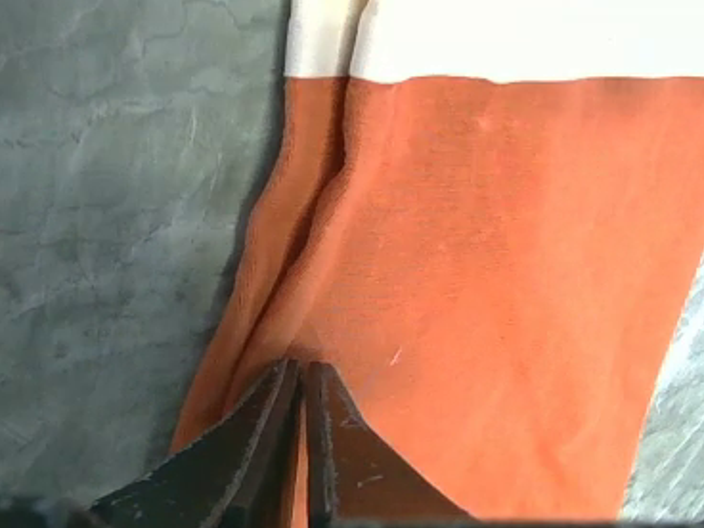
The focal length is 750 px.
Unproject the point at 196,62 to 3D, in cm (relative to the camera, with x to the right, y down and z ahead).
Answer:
(-2.4, -3.1, 11.4)

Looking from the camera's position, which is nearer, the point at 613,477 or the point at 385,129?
the point at 385,129

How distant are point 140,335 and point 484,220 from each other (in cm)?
7.7

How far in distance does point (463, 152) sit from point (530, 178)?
2.3 centimetres

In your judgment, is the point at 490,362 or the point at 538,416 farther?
the point at 538,416

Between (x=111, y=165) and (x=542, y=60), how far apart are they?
0.091 meters

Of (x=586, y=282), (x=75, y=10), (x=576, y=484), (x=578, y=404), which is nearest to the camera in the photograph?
(x=75, y=10)

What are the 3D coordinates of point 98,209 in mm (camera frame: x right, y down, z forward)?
(-39, -8, 113)

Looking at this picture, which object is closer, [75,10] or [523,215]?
[75,10]

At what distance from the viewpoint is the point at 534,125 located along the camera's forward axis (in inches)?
6.33

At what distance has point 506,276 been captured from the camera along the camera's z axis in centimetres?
17.5

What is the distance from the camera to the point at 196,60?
0.373ft

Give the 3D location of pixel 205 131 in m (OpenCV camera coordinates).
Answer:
(-0.023, -0.021, 0.119)

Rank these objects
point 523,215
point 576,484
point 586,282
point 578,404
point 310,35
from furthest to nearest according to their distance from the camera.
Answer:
1. point 576,484
2. point 578,404
3. point 586,282
4. point 523,215
5. point 310,35

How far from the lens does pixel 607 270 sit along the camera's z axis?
0.668 ft

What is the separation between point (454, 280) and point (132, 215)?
0.075 m

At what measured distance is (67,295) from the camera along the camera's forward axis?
116mm

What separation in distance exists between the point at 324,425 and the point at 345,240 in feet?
0.149

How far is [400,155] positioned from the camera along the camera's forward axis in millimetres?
142

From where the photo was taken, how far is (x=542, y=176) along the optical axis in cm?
16.8

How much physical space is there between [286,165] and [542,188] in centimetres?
6.8

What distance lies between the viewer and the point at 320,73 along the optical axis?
126mm

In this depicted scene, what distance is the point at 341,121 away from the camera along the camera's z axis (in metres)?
0.133
